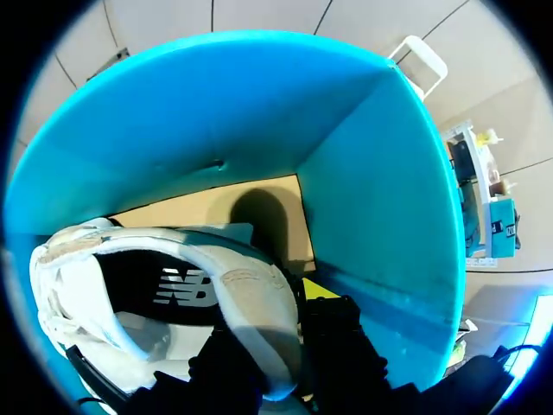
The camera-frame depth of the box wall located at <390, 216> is 71 millimeters.
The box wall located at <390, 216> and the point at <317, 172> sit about 69 millimeters from each other.
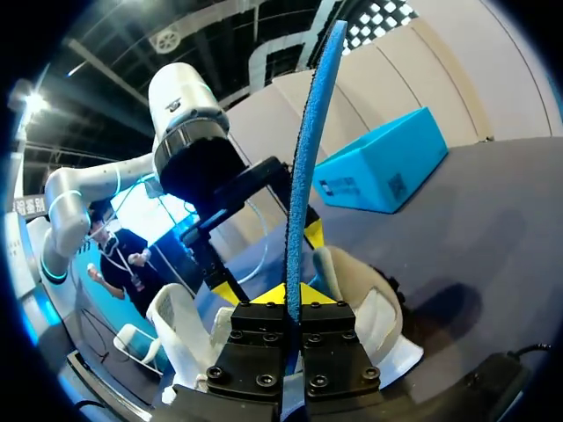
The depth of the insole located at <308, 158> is 69 millimeters.
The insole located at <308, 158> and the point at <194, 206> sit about 146 millimeters from each other.
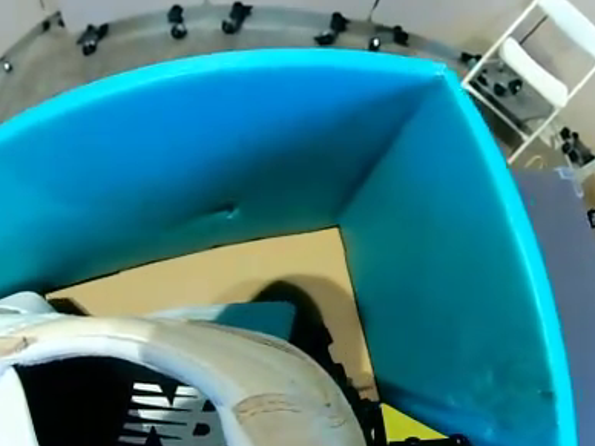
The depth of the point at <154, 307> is 177 millimeters.
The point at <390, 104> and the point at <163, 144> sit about 74 millimeters from each other.
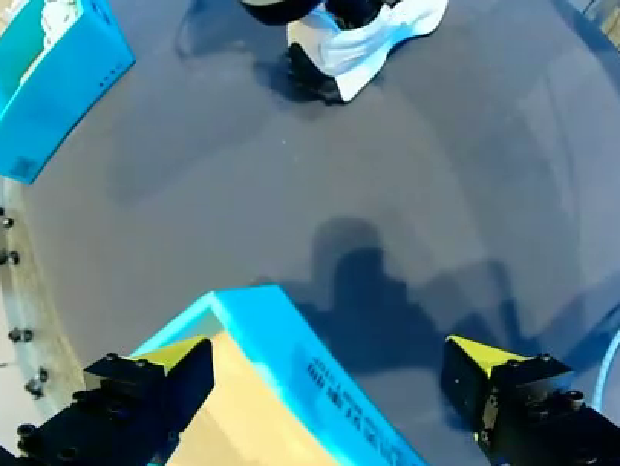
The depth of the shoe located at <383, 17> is 271 millimeters.
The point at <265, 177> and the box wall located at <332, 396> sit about 231 millimeters from each other.
